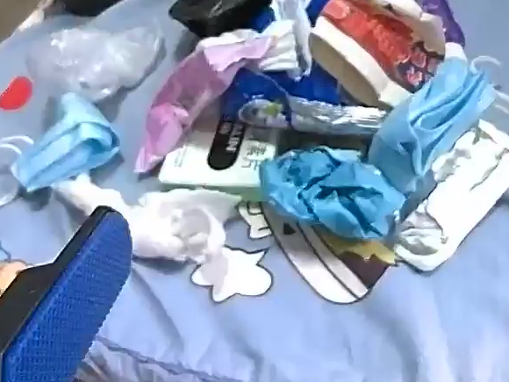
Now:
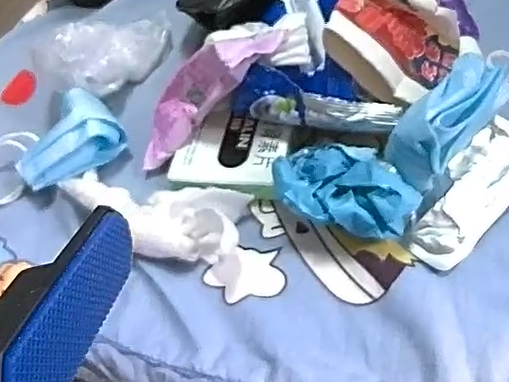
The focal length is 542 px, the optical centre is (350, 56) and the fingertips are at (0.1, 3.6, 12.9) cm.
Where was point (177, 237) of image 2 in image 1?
[166, 237]
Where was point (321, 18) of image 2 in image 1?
[308, 25]
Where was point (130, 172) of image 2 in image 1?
[122, 174]
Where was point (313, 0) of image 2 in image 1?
[301, 7]
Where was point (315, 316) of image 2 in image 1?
[299, 315]
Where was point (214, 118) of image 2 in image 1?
[204, 122]
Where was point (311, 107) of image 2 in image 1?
[297, 111]
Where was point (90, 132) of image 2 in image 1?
[84, 135]
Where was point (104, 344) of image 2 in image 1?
[96, 342]
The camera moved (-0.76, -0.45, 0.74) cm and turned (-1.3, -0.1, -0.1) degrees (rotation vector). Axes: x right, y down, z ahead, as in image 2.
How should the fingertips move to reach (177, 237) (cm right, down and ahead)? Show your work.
In image 1: (166, 237)
Lens distortion: large, but it mostly cancels out here
Without the rotation = (166, 237) rotated by (1.3, 0.1, 0.1) degrees = (168, 223)
Shift in y = 223 − 237 = -14 px
Pixels from centre = 223 − 56 = 167 px
Depth = (focal length × move down − pixels from centre × move ahead) / shift = (542 × (-0.45) − 167 × 0.74) / (-14) = (-243.9 − 123.58) / (-14) = -367.48 / (-14) = 26.2 cm
Right of the camera ≈ -9.1 cm
Down from the camera ≈ 9.5 cm
From the fingertips = (right, down, depth) − fingertips = (-9.1, 9.5, 26.2) − (0.1, 3.6, 12.9) = (-9.2, 5.9, 13.3) cm
Would the fingertips close on that exact spot? no
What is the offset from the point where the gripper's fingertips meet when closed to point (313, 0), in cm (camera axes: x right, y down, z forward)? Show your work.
In image 1: (301, 7)
Lens distortion: small
Without the rotation = (301, 7) rotated by (1.3, 0.1, 0.1) degrees = (302, -6)
Shift in x = 302 − 313 = -11 px
Pixels from centre = 302 − 350 = -48 px
Depth = (focal length × move right − pixels from centre × move ahead) / shift = (542 × (-0.76) − (-48) × 0.74) / (-11) = (-411.92 − (-35.52)) / (-11) = -376.4 / (-11) = 34.2 cm
Right of the camera = (x − centre x) × depth / focal length = (313 − 350) × 34.2 / 542 = -2.3 cm
Down from the camera = (y − centre y) × depth / focal length = (0 − 56) × 34.2 / 542 = -3.5 cm
From the fingertips = (right, down, depth) − fingertips = (-2.3, -3.5, 34.2) − (0.1, 3.6, 12.9) = (-2.4, -7.1, 21.3) cm
Would the fingertips close on that exact spot? no
